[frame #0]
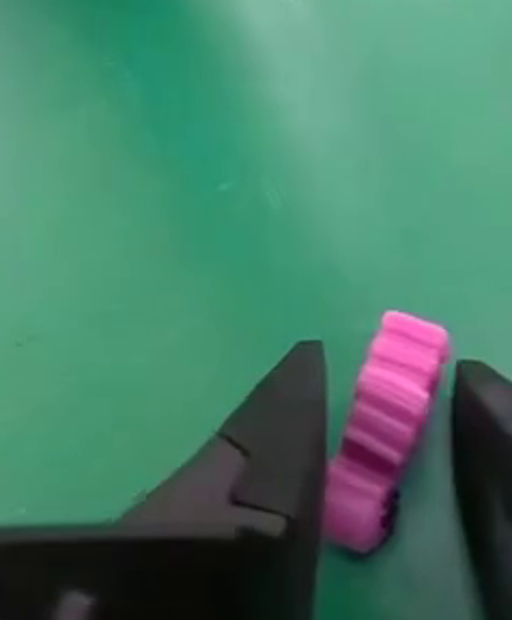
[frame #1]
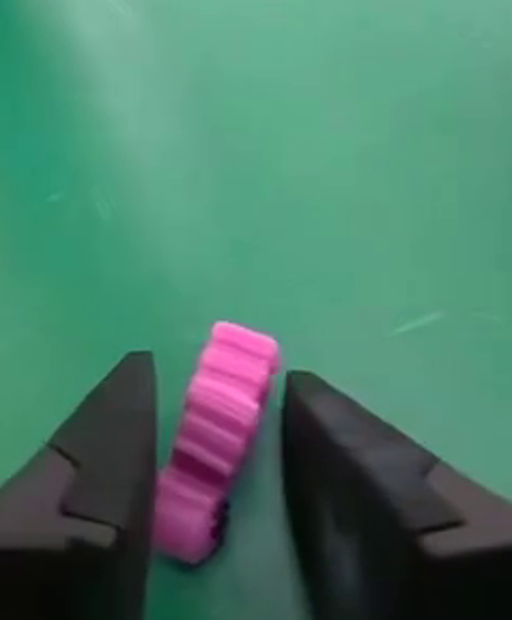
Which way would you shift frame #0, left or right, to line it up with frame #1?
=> Left
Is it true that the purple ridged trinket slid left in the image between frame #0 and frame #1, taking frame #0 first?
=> Yes
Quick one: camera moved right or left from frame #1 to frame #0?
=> Left
